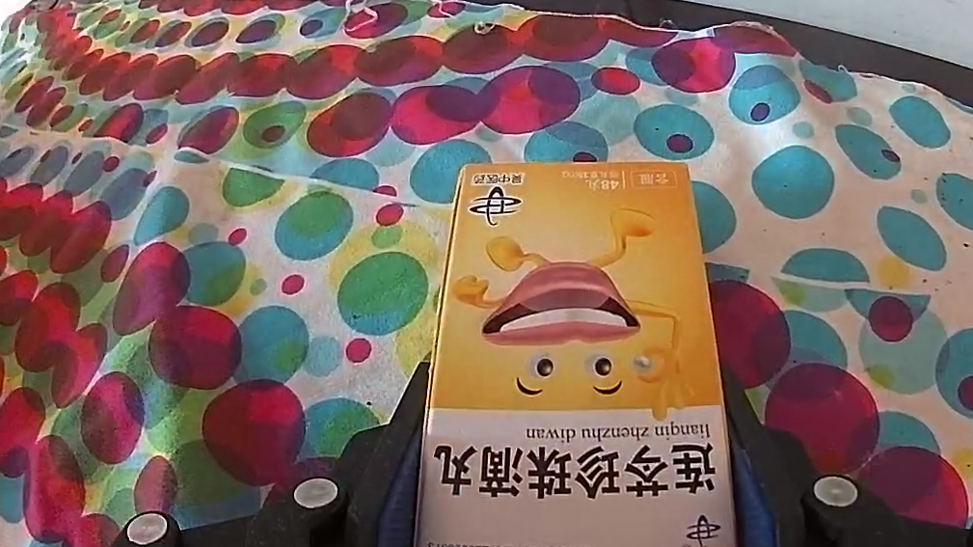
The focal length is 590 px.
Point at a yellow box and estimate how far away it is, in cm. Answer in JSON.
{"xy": [576, 440], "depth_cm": 9.6}
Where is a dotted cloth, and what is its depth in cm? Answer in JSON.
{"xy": [196, 274], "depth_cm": 15.5}
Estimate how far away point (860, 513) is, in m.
0.070
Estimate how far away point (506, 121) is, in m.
0.193
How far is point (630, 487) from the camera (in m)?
0.091
